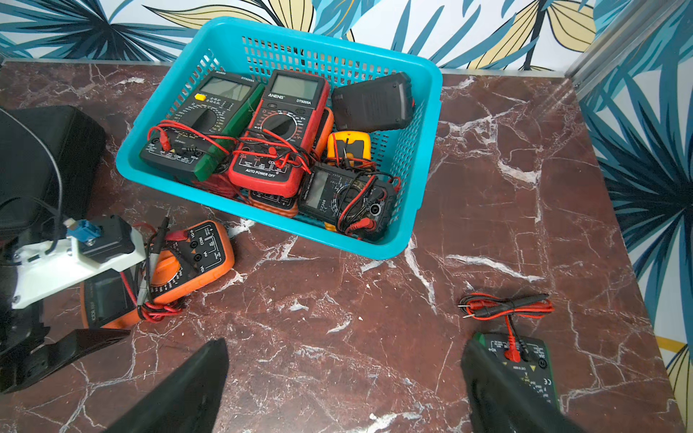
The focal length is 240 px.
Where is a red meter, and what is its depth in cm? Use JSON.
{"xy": [287, 116], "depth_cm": 33.3}
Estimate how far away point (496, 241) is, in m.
0.352
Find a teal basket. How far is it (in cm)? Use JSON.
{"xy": [234, 46], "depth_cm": 38.3}
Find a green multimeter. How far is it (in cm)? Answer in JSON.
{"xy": [217, 109], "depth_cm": 32.0}
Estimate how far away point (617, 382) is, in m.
0.293
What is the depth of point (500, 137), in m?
0.409
